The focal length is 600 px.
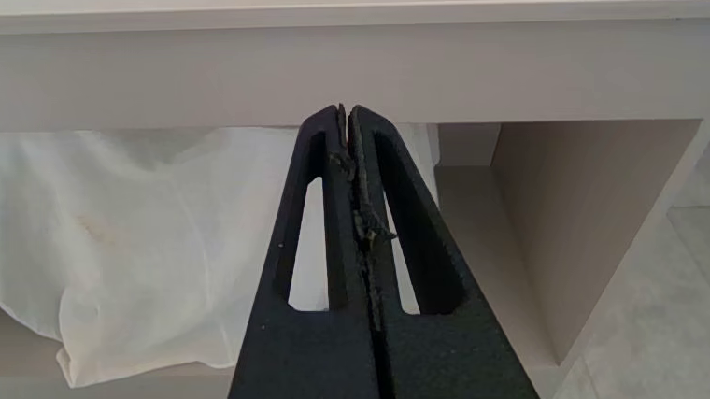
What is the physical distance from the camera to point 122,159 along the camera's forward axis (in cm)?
57.9

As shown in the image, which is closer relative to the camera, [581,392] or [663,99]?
[663,99]

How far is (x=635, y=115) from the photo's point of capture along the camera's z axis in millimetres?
462

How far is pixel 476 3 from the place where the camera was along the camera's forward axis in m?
0.368

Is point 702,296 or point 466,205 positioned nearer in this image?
point 466,205

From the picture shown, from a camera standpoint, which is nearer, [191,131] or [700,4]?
[700,4]

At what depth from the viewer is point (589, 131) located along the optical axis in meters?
0.650

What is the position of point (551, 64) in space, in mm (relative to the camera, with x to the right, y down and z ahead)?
(130, -92, 414)

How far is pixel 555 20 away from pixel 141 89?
0.275 meters

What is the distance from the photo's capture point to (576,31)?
15.56 inches

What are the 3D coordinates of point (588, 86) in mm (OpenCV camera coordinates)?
(161, -80, 434)

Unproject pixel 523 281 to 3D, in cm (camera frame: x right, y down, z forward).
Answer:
(22.0, 10.8, 83.9)

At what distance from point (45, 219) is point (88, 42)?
0.329 meters

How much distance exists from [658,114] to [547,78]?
0.101 meters

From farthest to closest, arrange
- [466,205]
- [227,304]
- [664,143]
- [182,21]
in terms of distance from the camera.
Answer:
[466,205], [227,304], [664,143], [182,21]

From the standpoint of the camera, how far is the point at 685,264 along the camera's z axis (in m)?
1.380

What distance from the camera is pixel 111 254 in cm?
65.5

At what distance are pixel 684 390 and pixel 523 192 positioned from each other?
0.632 m

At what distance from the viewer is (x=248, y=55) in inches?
15.09

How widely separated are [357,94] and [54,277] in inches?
18.49

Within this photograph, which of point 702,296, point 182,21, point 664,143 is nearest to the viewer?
point 182,21

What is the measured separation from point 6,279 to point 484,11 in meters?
0.598

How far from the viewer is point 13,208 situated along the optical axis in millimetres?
604
